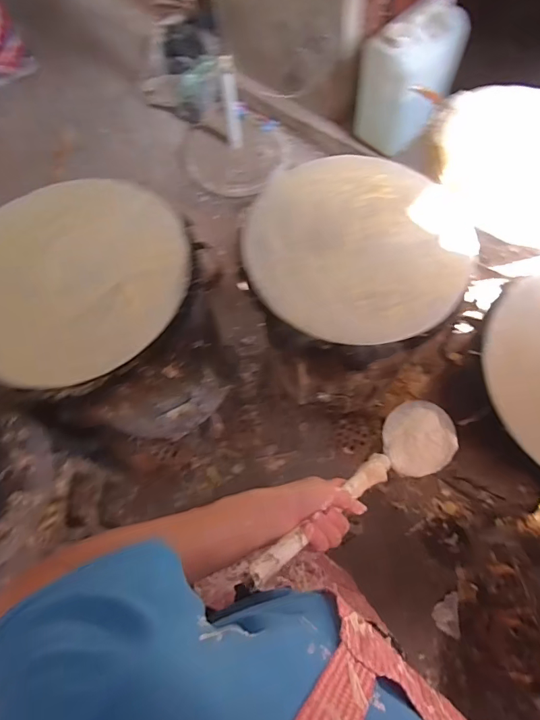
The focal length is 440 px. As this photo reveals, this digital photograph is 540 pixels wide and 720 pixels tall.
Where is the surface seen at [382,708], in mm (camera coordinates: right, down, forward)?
(61, 187, 237)

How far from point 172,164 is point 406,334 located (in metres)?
1.607

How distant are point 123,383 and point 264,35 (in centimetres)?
153.1

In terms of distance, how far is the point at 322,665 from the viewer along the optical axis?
0.784 ft

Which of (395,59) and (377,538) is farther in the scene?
(395,59)

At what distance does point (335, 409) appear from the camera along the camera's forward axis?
1080 millimetres

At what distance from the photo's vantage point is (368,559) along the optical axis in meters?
1.246

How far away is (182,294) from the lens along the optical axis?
730mm

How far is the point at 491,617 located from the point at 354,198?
1.124 m

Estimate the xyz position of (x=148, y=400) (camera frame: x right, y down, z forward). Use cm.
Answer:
(-23.3, 7.8, 87.6)

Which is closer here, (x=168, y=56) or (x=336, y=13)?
(x=336, y=13)

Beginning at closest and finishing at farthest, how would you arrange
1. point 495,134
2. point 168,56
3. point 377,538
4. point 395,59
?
point 495,134 → point 377,538 → point 395,59 → point 168,56

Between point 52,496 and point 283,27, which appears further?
point 283,27

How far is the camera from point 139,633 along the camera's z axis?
20.3 centimetres

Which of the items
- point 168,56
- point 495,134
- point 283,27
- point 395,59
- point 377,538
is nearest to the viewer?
point 495,134

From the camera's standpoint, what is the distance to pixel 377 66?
1440mm

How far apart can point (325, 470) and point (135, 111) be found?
5.383 feet

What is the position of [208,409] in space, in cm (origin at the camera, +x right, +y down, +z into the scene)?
(-15.1, 12.3, 112.0)

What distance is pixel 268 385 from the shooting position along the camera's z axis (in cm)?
133.3

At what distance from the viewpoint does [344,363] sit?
70.9 cm

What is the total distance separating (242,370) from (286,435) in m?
0.276

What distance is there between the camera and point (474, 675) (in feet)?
3.825

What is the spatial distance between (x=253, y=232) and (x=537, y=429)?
553 mm
